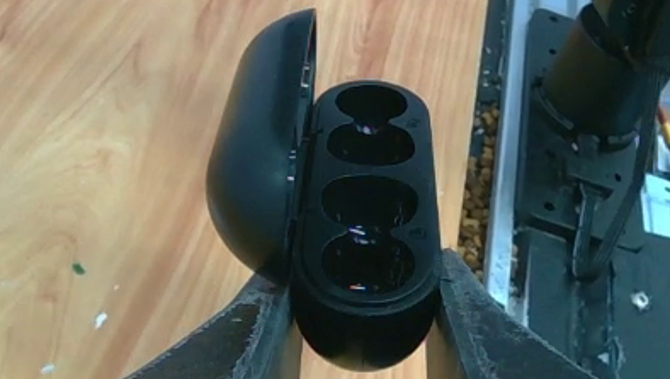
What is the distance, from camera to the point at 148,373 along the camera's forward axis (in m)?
0.09

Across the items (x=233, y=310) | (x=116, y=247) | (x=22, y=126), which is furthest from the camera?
(x=22, y=126)

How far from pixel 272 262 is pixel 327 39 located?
339mm

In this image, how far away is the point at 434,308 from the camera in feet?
0.38

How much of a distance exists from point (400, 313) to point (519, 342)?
0.02 m

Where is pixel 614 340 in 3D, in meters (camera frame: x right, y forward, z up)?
(0.130, 0.336, -0.071)

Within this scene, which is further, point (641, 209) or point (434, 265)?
point (641, 209)

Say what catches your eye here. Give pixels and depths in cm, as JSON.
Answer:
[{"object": "charging case", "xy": [373, 170], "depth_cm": 12.5}]

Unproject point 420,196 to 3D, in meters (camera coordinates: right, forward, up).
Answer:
(0.015, 0.123, -0.001)

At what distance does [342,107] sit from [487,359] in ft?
0.21

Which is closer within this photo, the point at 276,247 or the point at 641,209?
the point at 276,247

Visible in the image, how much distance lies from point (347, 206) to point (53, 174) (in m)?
0.24

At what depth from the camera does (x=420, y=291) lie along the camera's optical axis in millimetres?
112

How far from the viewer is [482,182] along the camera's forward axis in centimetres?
40.0

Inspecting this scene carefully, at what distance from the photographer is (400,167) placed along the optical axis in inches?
4.97

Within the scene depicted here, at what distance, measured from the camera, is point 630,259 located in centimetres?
37.1

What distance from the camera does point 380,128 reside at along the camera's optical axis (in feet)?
0.44

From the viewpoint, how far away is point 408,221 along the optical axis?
0.410 ft
